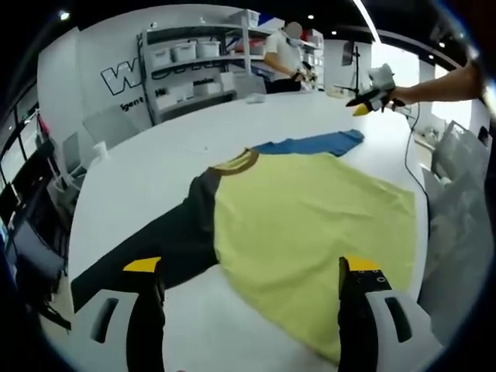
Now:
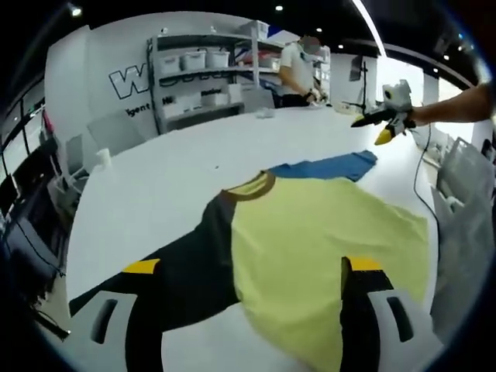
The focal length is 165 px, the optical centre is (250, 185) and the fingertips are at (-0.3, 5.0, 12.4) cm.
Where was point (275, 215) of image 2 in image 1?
[256, 187]
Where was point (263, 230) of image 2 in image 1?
[246, 201]
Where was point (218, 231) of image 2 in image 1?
[202, 201]
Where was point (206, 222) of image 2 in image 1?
[192, 194]
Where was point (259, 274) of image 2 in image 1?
[239, 239]
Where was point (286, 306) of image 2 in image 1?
[263, 267]
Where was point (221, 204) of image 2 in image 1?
[207, 178]
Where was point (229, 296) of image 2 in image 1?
[209, 258]
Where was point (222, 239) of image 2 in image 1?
[204, 208]
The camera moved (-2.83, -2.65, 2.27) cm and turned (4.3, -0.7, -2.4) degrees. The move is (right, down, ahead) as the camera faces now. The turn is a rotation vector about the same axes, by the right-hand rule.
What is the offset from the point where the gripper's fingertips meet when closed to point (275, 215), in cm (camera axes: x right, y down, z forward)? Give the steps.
Same point in image 1: (256, 187)
Lens distortion: small
Without the rotation = (256, 187) rotated by (-4.3, 0.7, 2.4) degrees = (258, 200)
Disparity in x = 258 - 275 = -17 px
Pixels from centre = 258 - 250 = 8 px
Depth = (focal length * move right - pixels from centre * move ahead) / disparity = (165 * (-2.83) - 8 * 2.27) / (-17) = (-466.95 - 18.16) / (-17) = -485.11 / (-17) = 28.5 cm
Right of the camera = (x - centre x) * depth / focal length = (275 - 250) * 28.5 / 165 = 4.3 cm
Down from the camera = (y - centre y) * depth / focal length = (215 - 185) * 28.5 / 165 = 5.2 cm
Offset = (right, down, depth) - fingertips = (4.3, 5.2, 28.5) - (-0.3, 5.0, 12.4) = (4.6, 0.2, 16.1) cm
Is that point where the fingertips would close? no
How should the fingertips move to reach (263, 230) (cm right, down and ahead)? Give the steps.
Same point in image 1: (246, 201)
Lens distortion: too large to triangulate
Estimated depth ~ 25.4 cm
Right of the camera ~ 2.0 cm
Down from the camera ~ 7.1 cm
Offset = (right, down, depth) - fingertips = (2.0, 7.1, 25.4) - (-0.3, 5.0, 12.4) = (2.3, 2.1, 13.0) cm
Is that point where the fingertips would close? no
